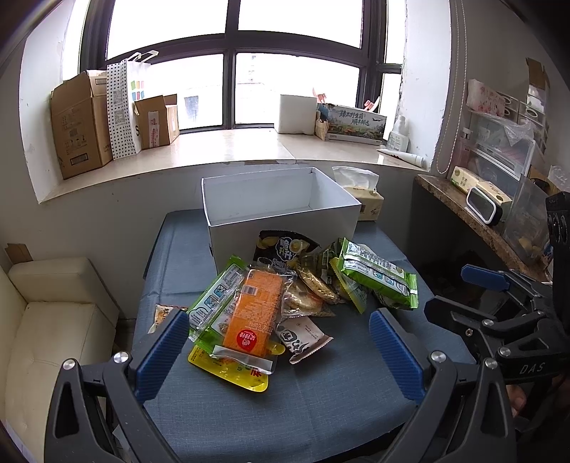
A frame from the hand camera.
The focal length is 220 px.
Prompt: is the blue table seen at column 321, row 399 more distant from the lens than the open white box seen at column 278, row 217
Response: no

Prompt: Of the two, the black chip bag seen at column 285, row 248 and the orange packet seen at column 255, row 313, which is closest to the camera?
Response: Should be the orange packet.

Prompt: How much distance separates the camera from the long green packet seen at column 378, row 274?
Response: Depth: 12 inches.

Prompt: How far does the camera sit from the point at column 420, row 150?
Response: Roughly 28 inches.

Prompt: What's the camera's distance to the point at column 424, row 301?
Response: It's roughly 15 inches from the lens.

